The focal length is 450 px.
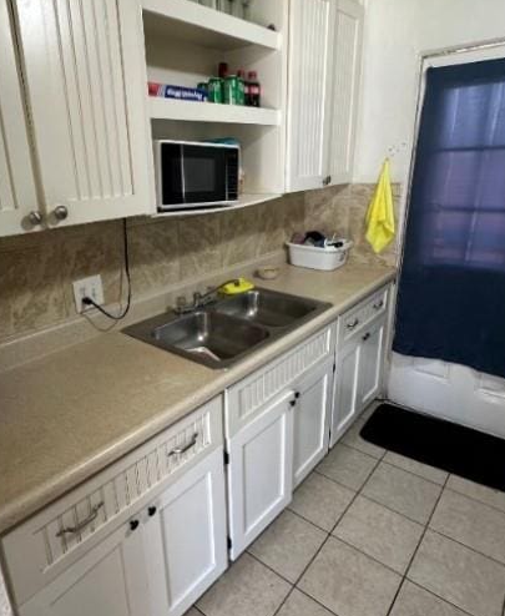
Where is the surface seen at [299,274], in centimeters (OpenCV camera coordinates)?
(23, -16, 233)

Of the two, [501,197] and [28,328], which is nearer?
[28,328]

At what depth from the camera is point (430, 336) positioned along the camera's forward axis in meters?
2.44

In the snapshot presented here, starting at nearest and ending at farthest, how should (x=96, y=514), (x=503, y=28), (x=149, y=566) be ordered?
1. (x=96, y=514)
2. (x=149, y=566)
3. (x=503, y=28)

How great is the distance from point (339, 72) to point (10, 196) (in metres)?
1.71

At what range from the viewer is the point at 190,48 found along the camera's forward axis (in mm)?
1731

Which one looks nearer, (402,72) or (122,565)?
(122,565)

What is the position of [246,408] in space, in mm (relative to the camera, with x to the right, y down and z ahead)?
(-26, 327, 1441)

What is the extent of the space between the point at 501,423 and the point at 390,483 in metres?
0.73

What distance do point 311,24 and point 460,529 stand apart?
211 centimetres

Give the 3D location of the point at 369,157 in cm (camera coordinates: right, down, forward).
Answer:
(60, -78, 246)

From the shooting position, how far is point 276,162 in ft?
6.09

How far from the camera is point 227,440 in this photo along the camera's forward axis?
4.54ft

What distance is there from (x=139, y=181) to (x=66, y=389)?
624 mm

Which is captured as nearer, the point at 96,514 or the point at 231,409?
the point at 96,514

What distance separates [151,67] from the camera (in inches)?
63.4

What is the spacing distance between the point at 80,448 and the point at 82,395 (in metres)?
0.24

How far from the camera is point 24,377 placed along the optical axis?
1.26 metres

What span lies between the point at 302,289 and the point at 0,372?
1304mm

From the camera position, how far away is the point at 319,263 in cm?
241

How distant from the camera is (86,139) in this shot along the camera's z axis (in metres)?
1.10

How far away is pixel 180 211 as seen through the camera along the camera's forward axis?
1.43m

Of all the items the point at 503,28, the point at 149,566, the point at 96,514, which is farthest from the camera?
the point at 503,28
